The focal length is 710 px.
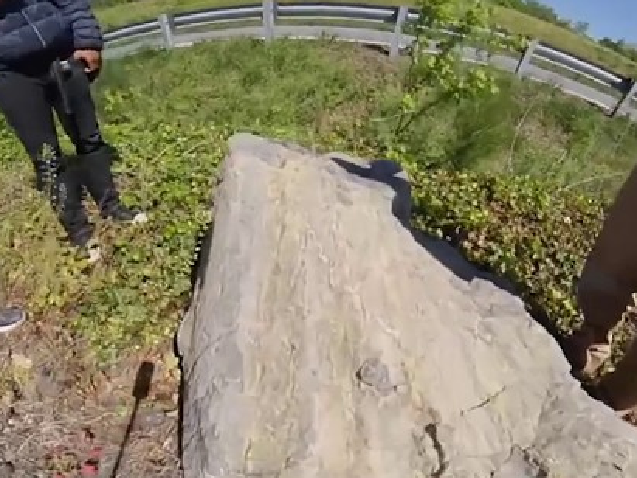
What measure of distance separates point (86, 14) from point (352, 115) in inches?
52.8

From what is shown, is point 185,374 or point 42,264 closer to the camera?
point 185,374

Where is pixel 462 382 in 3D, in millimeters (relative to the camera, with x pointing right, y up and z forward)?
(465, -464, 2312)

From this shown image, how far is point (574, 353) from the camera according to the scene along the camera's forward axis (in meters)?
2.74

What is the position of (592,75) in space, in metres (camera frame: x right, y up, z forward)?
(1.05, 0.63, 2.79)

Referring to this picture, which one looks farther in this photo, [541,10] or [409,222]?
[409,222]

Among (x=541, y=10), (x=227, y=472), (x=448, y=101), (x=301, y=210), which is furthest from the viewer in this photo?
(x=448, y=101)

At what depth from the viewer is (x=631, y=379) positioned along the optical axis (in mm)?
2405

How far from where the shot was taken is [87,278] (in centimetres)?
293

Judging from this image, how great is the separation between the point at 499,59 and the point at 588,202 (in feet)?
2.56

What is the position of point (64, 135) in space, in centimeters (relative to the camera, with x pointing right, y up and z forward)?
(-117, 47, 319)

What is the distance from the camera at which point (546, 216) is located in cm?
326

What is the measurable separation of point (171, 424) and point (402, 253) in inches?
42.1

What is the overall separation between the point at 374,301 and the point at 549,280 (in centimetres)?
97

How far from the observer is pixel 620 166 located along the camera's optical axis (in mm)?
3082

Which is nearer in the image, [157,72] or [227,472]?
[227,472]

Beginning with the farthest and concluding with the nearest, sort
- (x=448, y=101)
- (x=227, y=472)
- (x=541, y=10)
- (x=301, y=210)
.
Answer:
(x=448, y=101) > (x=301, y=210) > (x=541, y=10) > (x=227, y=472)

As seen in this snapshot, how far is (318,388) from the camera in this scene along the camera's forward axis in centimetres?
218

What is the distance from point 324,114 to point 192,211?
78 centimetres

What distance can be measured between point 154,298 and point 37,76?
38.4 inches

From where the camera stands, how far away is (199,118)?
135 inches

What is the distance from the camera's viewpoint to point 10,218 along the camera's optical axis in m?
3.03

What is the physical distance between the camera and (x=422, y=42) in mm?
2958
